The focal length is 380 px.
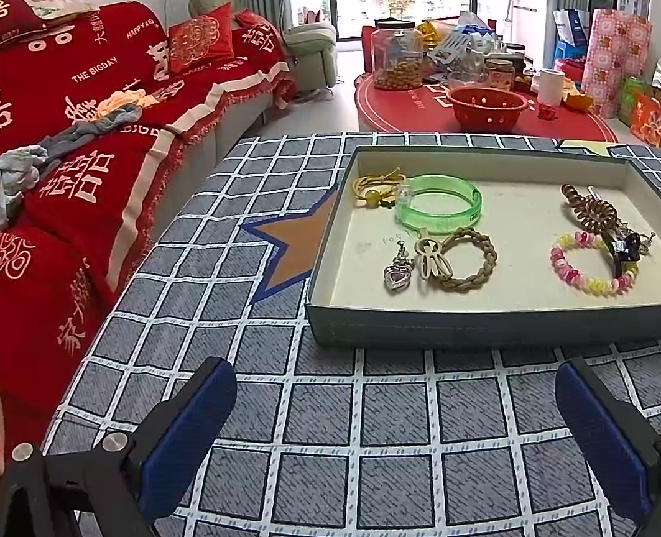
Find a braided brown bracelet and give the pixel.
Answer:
[469,257]

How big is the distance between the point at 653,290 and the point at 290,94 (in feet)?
7.725

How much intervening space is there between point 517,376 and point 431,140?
335 mm

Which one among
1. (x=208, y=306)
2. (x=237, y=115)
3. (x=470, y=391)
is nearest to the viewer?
(x=470, y=391)

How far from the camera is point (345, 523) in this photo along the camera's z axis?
14.6 centimetres

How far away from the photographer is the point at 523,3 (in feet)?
9.954

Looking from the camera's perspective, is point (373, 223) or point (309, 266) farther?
point (373, 223)

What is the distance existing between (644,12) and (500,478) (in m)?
2.989

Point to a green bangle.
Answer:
(439,201)

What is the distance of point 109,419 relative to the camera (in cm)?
20.1

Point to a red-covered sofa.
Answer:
(18, 123)

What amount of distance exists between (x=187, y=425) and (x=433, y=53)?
137.5 cm

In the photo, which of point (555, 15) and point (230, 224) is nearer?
point (230, 224)

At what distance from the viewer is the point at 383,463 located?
16.7 cm

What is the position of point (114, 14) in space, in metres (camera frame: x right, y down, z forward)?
(-1.185, -1.249, 1.425)

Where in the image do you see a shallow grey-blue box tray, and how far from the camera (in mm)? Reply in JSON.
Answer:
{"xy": [516, 322], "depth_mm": 185}

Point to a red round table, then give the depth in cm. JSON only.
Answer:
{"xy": [412, 110], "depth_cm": 89.6}

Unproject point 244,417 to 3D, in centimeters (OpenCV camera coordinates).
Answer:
(-5.0, 8.1, 19.7)

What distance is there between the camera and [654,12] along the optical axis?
1395 mm

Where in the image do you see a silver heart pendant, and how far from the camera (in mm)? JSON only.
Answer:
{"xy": [398, 274], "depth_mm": 256}

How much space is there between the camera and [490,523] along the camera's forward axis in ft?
0.436

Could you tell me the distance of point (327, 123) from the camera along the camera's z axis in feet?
6.773

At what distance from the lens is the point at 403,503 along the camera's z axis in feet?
0.489
